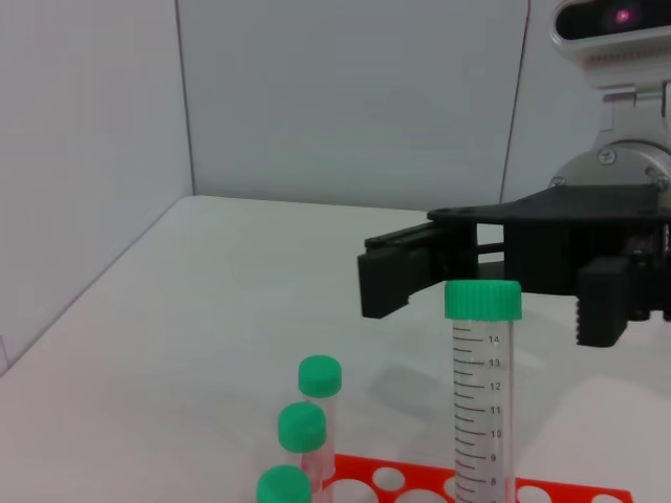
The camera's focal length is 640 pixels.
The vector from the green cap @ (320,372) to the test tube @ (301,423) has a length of 0.037 m.
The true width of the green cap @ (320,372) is 0.020 m.
